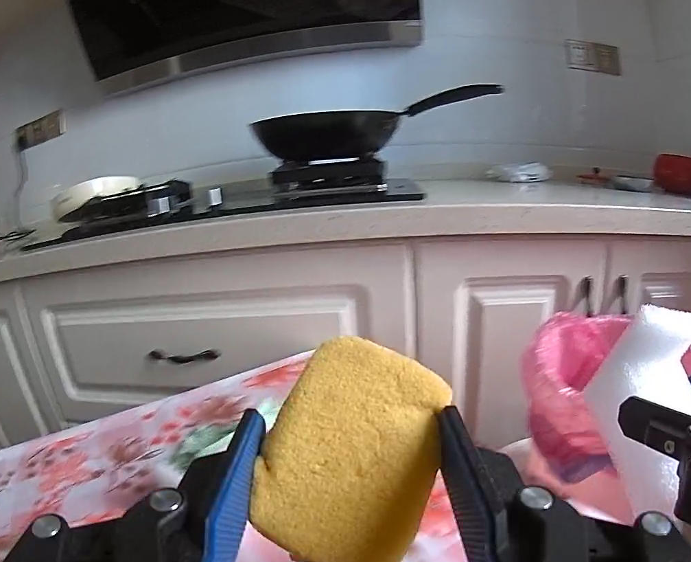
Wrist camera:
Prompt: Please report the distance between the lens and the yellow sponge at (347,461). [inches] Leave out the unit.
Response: 4.1

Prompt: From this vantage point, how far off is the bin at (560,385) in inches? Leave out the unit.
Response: 12.8

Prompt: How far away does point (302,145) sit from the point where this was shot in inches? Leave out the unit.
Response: 28.9

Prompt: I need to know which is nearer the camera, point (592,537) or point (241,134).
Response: point (592,537)

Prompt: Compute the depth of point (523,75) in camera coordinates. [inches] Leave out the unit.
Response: 38.0

